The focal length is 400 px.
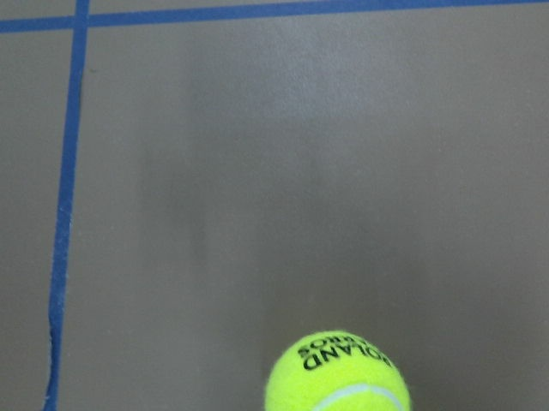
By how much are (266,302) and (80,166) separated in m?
0.154

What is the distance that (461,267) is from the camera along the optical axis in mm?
243

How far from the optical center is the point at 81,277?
25.4 cm

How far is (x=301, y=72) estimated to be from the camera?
26.8 cm

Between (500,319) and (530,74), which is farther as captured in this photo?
(530,74)

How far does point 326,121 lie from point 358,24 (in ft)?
0.240

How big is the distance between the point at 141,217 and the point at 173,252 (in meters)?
0.032

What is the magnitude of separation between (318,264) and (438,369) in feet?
0.306

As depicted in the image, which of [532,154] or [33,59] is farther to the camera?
[33,59]

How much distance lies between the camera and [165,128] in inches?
10.52

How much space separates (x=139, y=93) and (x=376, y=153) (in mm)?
165

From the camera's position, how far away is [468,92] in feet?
0.852

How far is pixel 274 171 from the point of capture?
0.258 m

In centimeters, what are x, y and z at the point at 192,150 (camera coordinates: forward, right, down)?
(26.4, -5.5, -3.6)

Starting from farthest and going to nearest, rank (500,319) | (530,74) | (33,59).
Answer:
(33,59)
(530,74)
(500,319)

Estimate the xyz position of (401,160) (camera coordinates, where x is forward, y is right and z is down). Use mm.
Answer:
(255, 81, -28)

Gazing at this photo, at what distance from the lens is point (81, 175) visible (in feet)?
0.871

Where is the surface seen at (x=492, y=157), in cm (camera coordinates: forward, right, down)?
(25.2, 13.9, -2.9)

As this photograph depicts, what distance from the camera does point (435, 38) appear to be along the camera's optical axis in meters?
0.267

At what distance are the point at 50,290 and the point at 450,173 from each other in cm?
26.8

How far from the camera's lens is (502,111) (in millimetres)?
256

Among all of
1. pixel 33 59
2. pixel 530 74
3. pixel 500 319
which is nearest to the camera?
pixel 500 319
